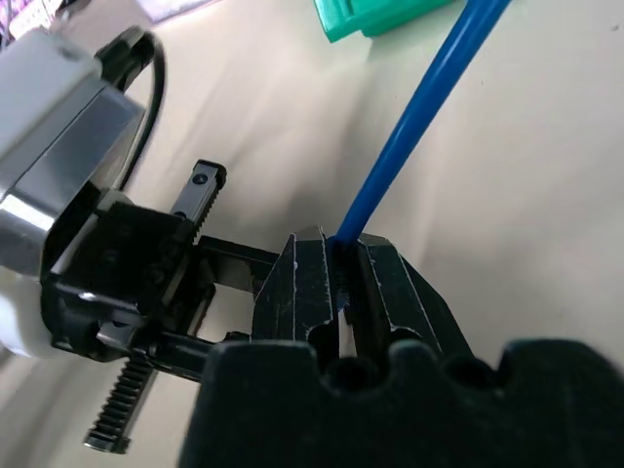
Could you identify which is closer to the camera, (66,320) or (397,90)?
(66,320)

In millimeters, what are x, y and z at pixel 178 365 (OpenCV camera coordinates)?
(-41, 42, 123)

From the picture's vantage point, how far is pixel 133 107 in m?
0.088

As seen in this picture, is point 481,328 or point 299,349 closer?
point 299,349

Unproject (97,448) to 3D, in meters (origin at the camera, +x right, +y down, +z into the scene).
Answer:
(-0.066, 0.068, 0.120)

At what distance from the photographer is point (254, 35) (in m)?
0.282

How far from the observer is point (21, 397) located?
0.771 ft

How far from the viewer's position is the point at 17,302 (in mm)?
111

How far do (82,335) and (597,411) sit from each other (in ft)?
0.423

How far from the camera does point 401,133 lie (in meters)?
0.076

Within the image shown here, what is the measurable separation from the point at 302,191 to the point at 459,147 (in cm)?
7.5

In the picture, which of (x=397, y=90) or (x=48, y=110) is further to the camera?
(x=397, y=90)

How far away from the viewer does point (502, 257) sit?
13.1cm

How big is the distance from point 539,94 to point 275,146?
0.129 meters

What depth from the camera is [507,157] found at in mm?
145

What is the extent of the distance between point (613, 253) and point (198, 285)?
5.56 inches

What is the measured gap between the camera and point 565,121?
140 mm
